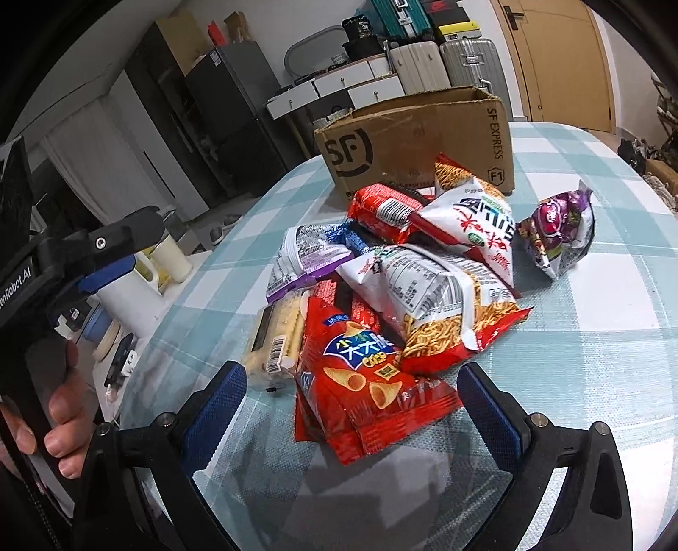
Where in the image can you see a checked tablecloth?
(615, 339)

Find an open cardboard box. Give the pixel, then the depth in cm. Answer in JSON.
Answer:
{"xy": [424, 144], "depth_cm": 21.2}

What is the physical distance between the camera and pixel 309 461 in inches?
5.08

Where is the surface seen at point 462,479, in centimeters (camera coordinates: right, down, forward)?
(5.4, 9.0, 9.4)

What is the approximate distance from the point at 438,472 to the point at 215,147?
104.93 inches

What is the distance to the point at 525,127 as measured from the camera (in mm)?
330

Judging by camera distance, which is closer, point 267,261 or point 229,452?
point 229,452

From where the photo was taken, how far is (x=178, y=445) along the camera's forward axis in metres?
0.054

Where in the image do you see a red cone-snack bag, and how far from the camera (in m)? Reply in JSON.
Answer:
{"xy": [365, 377], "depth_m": 0.096}

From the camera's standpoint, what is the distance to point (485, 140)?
0.185 metres

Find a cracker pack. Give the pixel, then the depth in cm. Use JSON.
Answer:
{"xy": [276, 339], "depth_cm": 16.9}

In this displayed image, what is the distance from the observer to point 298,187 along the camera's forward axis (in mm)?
456

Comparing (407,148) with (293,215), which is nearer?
(407,148)

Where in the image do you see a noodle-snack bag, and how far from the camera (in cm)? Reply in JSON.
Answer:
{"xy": [441, 305], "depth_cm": 10.7}

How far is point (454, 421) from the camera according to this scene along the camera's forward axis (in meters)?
0.116

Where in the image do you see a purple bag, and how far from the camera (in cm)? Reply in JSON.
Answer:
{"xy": [555, 229], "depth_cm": 12.1}

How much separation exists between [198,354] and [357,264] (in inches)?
8.24

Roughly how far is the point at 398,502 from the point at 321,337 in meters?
0.095

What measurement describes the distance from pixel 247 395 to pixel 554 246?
238 mm

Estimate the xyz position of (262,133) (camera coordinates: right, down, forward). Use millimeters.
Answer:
(-689, -1253, 1677)

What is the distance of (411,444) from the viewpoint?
117 millimetres

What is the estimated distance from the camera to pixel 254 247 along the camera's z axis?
353 mm

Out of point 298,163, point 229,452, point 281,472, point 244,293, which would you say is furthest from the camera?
point 298,163
